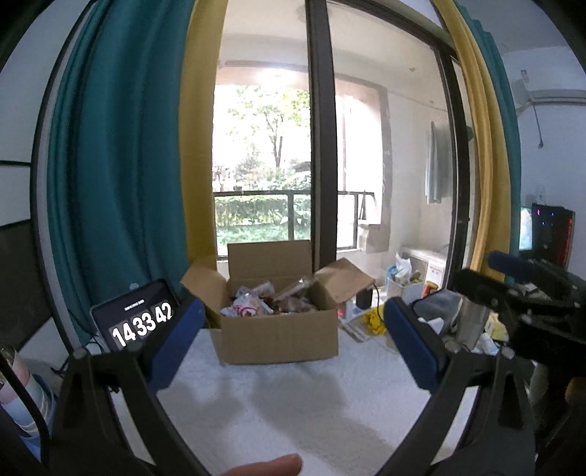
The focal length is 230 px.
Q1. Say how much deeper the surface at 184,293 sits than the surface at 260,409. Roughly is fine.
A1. 23 centimeters

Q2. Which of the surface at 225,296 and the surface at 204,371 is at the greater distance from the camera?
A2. the surface at 225,296

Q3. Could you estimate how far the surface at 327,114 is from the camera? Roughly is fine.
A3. 64 centimeters

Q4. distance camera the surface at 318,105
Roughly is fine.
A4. 64 centimeters

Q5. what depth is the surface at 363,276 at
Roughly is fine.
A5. 56 centimeters

